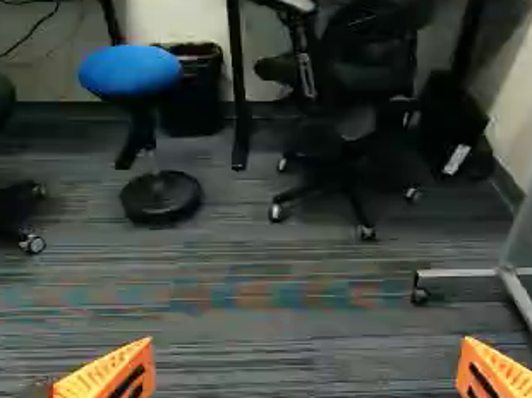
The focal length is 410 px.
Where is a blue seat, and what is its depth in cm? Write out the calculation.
Pixel: (129, 71)
Edges: (79, 72), (181, 72)
Apparent size = 181 - 79 = 102 px
Real size ≈ 30.6 cm
Depth = focal length · real size / apparent size = 410 · 30.6 / 102 = 123.0 cm
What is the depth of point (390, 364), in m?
1.164
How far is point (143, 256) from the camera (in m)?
1.497
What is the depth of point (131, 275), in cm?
142.4
